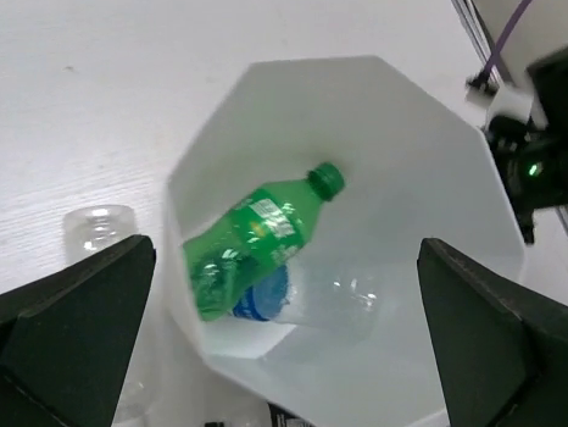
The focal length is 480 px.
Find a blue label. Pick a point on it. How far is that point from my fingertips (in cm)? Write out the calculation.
Where the fingertips would meet: at (283, 247), depth ~ 14.9 cm
Blue label: at (262, 301), depth ~ 43.4 cm
Forward = object depth - fingertip depth = 43.4 - 14.9 = 28.5 cm
Right of the fingertips ~ -2.9 cm
Down from the fingertips ~ 8.1 cm
Straight-line distance = sqrt(forward**2 + right**2 + down**2) = sqrt(28.5**2 + (-2.9)**2 + 8.1**2) = 29.8 cm
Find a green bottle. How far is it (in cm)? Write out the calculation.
Position in the image: (269, 225)
Edges: (239, 203), (284, 263)
Size in the image = sqrt((284 - 239)**2 + (263 - 203)**2) = 75 px
True size ~ 5.7 cm
Depth = focal length * true size / size in the image = 480 * 5.7 / 75 = 36.5 cm
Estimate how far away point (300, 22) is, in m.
0.641
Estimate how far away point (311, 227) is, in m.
0.383
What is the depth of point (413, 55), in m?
0.701
